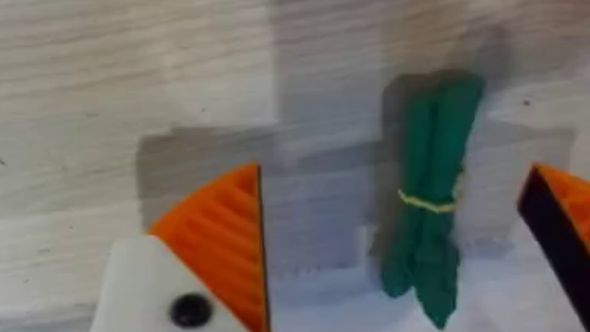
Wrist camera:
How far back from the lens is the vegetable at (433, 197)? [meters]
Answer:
0.222
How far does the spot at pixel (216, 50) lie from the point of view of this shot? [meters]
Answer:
0.208
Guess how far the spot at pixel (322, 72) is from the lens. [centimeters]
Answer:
21.6
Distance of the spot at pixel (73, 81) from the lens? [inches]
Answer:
8.0
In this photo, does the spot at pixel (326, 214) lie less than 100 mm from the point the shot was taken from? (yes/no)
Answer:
no
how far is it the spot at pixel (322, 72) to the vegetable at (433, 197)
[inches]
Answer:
2.6
